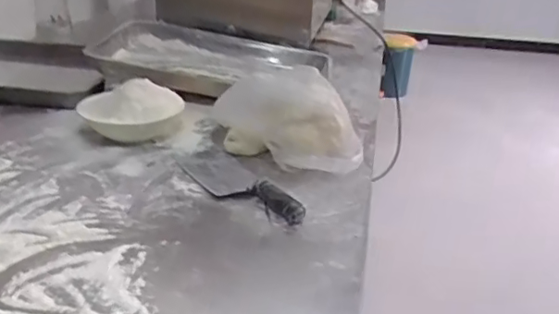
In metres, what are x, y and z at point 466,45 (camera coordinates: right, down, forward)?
(0.560, -0.333, 1.714)

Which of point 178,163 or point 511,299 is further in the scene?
point 511,299

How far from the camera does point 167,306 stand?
57.5 centimetres

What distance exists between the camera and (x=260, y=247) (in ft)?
2.216

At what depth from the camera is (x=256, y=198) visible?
75.2cm

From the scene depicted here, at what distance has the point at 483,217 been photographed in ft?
6.084

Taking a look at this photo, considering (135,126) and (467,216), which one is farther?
(467,216)

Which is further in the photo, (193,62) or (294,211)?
(193,62)

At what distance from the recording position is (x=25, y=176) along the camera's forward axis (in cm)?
80.5

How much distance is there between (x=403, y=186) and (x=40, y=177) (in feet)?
3.827

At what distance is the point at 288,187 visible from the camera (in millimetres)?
801

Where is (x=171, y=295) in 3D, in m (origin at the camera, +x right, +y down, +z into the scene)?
(-0.111, 0.142, 0.588)

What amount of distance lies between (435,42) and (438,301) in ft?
2.712

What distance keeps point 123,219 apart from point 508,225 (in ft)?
4.909

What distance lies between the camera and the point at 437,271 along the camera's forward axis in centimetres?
183.3

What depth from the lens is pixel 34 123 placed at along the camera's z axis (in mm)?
965

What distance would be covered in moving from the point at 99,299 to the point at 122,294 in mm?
23

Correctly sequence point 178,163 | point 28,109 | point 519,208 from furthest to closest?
point 519,208
point 28,109
point 178,163

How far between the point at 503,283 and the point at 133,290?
1608mm

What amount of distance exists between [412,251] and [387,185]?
10.12 inches

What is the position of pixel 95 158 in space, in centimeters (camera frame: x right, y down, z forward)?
(-27.1, 0.2, 84.7)

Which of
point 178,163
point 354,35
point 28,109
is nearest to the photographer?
point 178,163

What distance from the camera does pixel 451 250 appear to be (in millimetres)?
1848
